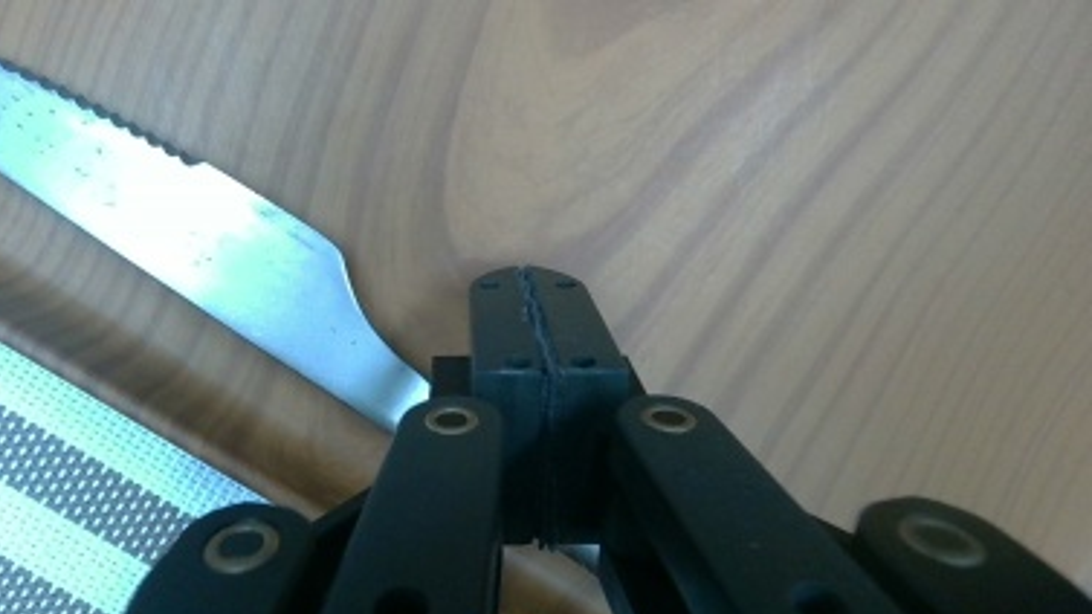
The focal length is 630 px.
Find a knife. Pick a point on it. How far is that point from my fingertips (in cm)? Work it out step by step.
Where the fingertips would meet: at (534, 359), depth ~ 11.2 cm
Knife: at (218, 244), depth ~ 10.5 cm
Forward = object depth - fingertip depth = 10.5 - 11.2 = -0.7 cm
Right of the fingertips ~ -5.3 cm
Down from the fingertips ~ -1.9 cm
Total distance = sqrt(forward**2 + right**2 + down**2) = sqrt((-0.7)**2 + (-5.3)**2 + (-1.9)**2) = 5.7 cm
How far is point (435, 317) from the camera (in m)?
0.110
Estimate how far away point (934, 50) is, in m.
0.115
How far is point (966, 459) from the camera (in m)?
0.120
